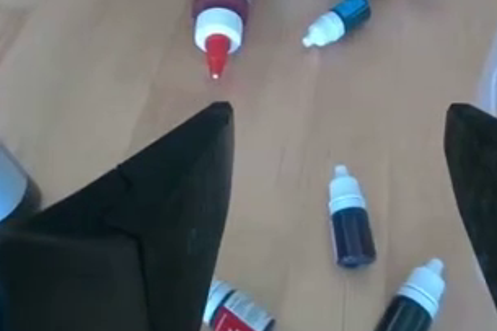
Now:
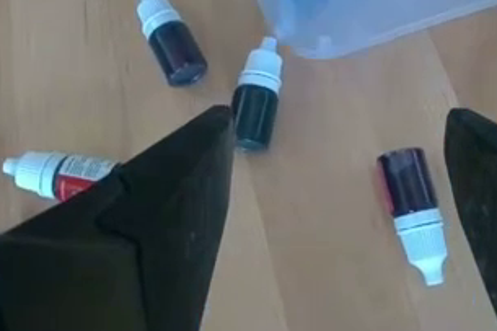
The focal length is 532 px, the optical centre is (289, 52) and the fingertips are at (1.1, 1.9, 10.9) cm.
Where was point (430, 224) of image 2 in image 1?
out of view
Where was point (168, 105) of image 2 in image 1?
[328, 280]
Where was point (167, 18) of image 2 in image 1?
[354, 203]
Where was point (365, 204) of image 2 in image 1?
out of view
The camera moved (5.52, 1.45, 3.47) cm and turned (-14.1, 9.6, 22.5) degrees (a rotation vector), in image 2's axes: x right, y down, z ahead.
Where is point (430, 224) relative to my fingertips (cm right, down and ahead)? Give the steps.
Same point in image 1: out of view, so can't triangulate
Depth by eye: about 19.5 cm
Right of the camera = (x - centre x) * depth / focal length = (430 - 289) * 19.5 / 532 = 5.2 cm
Down from the camera = (y - centre y) * depth / focal length = (224 - 52) * 19.5 / 532 = 6.3 cm
Offset = (right, down, depth) - fingertips = (5.2, 6.3, 19.5) - (1.1, 1.9, 10.9) = (4.1, 4.4, 8.6) cm
Between the fingers? no
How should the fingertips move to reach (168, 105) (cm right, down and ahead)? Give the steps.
Same point in image 1: (328, 280)
Lens distortion: small
With the camera's turn undone = (328, 280) rotated by (14.1, -9.6, -22.5) degrees = (295, 126)
Parallax in x = 295 - 168 = 127 px
Pixels from centre = 295 - 289 = 6 px
Depth = (focal length * move right - pixels from centre * move ahead) / parallax = (532 * 5.52 - 6 * 3.47) / 127 = (2936.64 - 20.82) / 127 = 2915.82 / 127 = 23.0 cm
Right of the camera = (x - centre x) * depth / focal length = (168 - 289) * 23.0 / 532 = -5.2 cm
Down from the camera = (y - centre y) * depth / focal length = (105 - 52) * 23.0 / 532 = 2.3 cm
Offset = (right, down, depth) - fingertips = (-5.2, 2.3, 23.0) - (1.1, 1.9, 10.9) = (-6.3, 0.4, 12.1) cm
Between the fingers? no
